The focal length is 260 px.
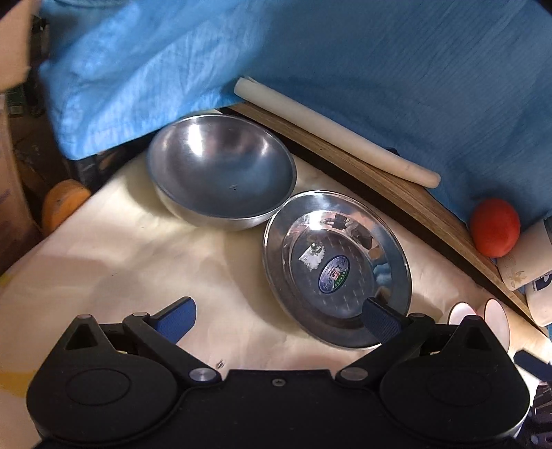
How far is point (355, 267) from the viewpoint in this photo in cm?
24.8

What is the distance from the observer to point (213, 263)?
198 millimetres

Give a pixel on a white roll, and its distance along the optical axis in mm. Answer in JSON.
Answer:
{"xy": [331, 131], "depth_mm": 222}

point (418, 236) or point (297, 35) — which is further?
point (418, 236)

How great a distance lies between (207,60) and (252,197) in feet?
0.41

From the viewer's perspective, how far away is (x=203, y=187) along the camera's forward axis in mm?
210

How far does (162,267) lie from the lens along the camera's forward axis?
0.587 ft

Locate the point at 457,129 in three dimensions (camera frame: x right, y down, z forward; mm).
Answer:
(199, -120, 220)

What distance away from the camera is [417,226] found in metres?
0.27

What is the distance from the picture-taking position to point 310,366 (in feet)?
0.59

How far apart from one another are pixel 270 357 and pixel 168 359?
4.92 inches

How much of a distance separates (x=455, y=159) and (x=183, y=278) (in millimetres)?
316

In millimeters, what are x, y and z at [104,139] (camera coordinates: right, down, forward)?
(-133, -74, 153)

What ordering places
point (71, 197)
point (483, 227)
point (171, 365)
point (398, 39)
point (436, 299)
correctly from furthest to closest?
point (436, 299), point (483, 227), point (398, 39), point (71, 197), point (171, 365)

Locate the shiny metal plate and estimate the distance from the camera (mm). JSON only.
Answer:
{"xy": [336, 269], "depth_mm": 240}

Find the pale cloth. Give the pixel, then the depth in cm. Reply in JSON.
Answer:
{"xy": [138, 248], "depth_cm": 17.8}

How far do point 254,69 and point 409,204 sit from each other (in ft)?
0.66

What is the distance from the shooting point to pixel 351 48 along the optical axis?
0.19m

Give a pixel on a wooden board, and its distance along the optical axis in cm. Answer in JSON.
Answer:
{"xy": [380, 179], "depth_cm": 23.6}

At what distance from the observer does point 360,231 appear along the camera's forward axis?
10.20 inches

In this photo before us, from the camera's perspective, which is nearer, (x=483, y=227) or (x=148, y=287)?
(x=148, y=287)

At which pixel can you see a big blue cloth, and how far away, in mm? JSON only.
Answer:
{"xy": [380, 69], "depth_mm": 201}

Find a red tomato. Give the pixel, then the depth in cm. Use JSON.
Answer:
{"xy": [495, 226], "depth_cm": 21.7}
